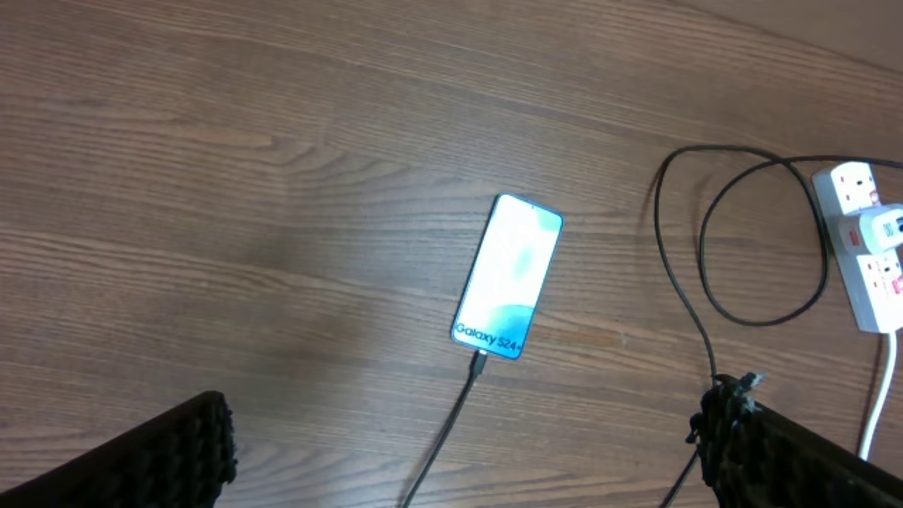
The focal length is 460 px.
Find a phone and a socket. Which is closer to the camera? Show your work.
Phone: pixel (518, 244), depth ~ 46.8 cm
Socket: pixel (844, 182), depth ~ 53.1 cm
Compare the depths: 46.8 < 53.1
Answer: phone
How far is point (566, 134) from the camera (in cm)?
49.3
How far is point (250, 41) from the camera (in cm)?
43.3
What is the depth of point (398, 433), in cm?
44.4
